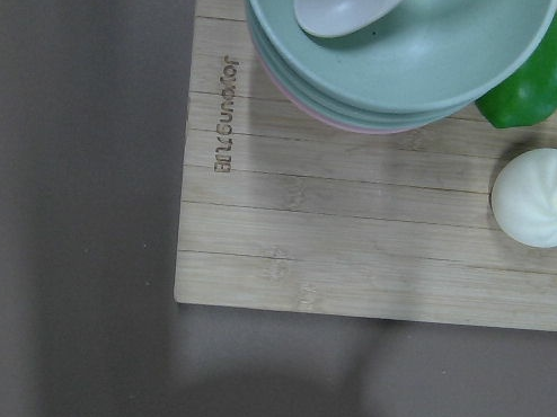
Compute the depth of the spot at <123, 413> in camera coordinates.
I'd say 345 millimetres.

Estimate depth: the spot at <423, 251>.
I'd say 327 millimetres.

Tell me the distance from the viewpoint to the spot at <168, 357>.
The depth is 344 millimetres.

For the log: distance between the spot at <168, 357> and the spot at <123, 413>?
Approximately 48 millimetres.

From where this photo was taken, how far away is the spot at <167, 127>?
336 millimetres.

